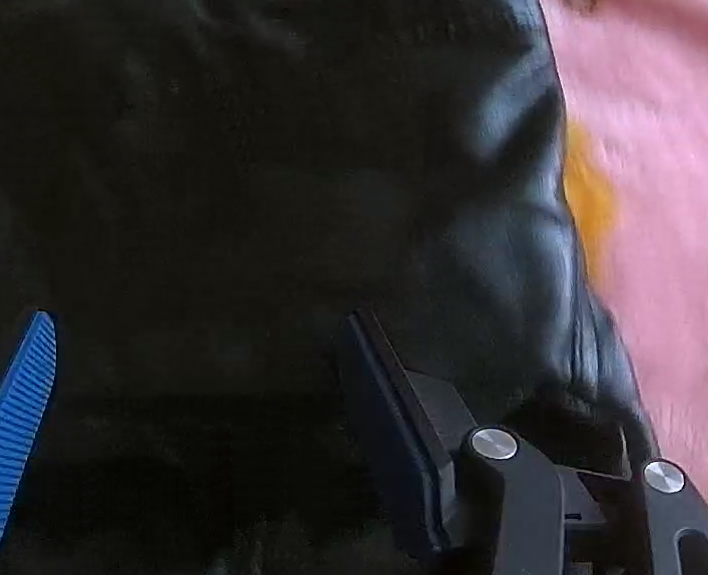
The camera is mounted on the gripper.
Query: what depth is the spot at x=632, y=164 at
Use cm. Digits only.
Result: 20.2
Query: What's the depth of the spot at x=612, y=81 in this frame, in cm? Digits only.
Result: 22.0
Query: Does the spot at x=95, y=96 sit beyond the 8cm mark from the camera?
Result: yes
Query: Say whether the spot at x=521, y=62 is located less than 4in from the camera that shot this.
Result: no
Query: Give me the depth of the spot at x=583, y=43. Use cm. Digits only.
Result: 22.9
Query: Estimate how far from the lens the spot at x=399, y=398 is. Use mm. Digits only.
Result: 97
